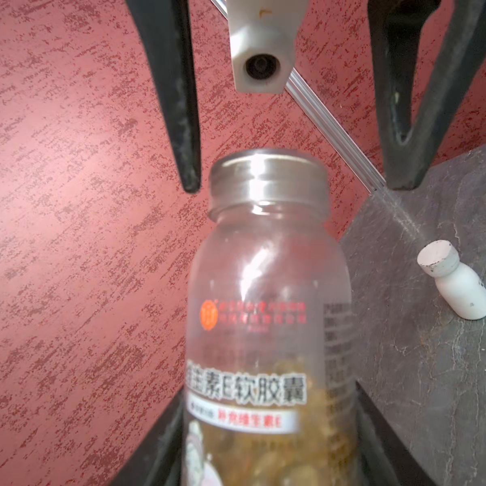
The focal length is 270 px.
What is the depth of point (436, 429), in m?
0.223
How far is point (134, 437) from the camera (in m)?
0.445
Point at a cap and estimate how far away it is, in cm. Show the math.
Position in the image: (260, 176)
Edges: (209, 184), (328, 183)
Size in pixels = sqrt((328 - 209)**2 + (184 - 183)**2) = 119 px
Physical size ~ 3.5 cm
Depth = focal length * physical size / size in pixels = 270 * 3.5 / 119 = 7.9 cm
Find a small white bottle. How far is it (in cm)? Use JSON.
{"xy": [465, 292], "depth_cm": 24.9}
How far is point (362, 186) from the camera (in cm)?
72.2
